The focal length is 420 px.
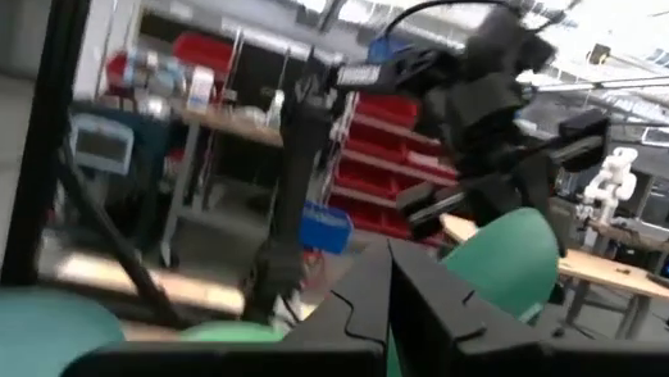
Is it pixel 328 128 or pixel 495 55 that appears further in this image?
pixel 328 128

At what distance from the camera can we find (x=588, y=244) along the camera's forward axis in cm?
326.9

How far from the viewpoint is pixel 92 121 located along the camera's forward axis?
86.10 inches

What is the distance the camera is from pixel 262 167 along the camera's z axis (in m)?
3.459

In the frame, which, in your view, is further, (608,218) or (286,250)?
(608,218)

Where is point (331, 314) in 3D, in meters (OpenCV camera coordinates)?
(0.000, 0.020, 0.066)

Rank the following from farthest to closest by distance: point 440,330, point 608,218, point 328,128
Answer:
point 608,218
point 328,128
point 440,330

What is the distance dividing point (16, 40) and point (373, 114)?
373.0cm

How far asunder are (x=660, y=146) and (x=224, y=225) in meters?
5.033

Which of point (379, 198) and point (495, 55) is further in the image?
point (379, 198)

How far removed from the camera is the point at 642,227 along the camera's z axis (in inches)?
124.35

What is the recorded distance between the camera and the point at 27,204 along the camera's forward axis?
606mm

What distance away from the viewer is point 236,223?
2.698m

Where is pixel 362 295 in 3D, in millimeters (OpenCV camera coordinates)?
(5, 19, 73)

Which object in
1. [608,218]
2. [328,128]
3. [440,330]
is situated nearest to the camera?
[440,330]

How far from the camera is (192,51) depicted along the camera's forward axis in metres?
3.591

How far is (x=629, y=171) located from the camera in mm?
3093

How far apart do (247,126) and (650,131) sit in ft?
15.998

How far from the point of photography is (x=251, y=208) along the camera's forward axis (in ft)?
10.069

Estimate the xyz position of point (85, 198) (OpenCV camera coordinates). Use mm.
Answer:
(-363, 14, 614)

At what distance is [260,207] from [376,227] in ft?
3.973

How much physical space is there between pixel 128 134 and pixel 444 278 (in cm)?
240.9

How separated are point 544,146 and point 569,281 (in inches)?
125.55
